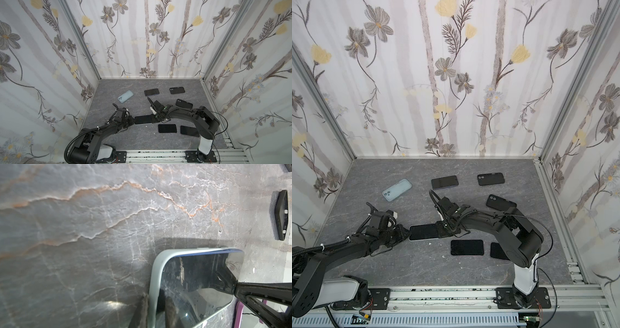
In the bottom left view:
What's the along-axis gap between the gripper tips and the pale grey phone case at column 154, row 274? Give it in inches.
Approx. 0.4 inches
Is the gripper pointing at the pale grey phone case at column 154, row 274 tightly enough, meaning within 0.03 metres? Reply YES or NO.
YES
